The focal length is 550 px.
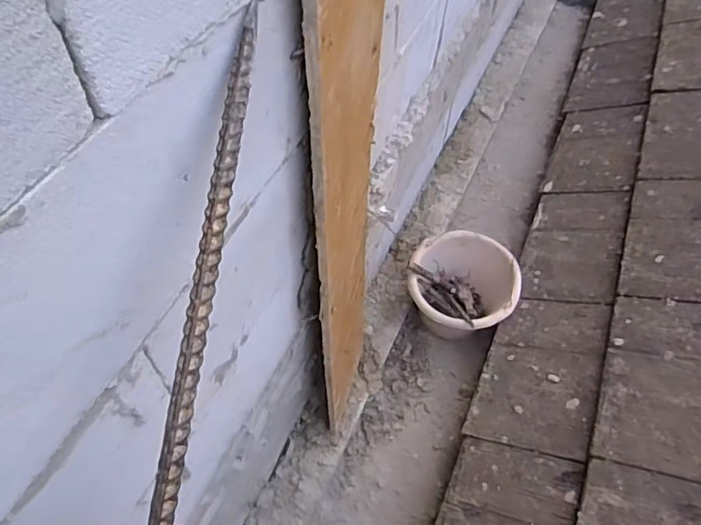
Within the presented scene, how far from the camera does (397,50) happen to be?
925 millimetres

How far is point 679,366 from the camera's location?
1105 mm

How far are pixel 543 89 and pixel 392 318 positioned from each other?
4.091ft

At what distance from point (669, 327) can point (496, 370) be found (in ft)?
1.210

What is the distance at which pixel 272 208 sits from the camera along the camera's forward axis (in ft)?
2.050

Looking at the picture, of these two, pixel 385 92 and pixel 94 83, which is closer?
pixel 94 83

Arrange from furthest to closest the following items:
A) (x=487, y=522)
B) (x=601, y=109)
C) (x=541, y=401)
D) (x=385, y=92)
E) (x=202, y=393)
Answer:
(x=601, y=109), (x=541, y=401), (x=487, y=522), (x=385, y=92), (x=202, y=393)

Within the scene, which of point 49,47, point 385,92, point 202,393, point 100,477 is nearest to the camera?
point 49,47

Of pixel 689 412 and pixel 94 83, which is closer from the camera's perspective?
pixel 94 83

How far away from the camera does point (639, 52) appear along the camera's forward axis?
190.1 cm

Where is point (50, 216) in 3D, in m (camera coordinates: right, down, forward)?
(-0.181, -0.028, 0.327)

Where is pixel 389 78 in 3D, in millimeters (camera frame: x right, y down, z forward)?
(66, -318, 956)

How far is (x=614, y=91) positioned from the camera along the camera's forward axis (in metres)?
1.819

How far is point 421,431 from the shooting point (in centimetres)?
139.0

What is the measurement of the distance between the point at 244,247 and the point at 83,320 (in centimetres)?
23.1

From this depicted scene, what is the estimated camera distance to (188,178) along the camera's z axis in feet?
1.463

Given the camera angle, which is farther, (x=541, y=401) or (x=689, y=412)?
(x=541, y=401)

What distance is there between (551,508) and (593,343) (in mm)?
377

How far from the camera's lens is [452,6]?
1205 mm

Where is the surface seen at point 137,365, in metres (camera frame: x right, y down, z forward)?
(-0.189, 0.091, 0.479)

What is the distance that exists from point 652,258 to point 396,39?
2.684 ft

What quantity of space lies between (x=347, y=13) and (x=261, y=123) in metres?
0.149

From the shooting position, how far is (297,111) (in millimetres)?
590
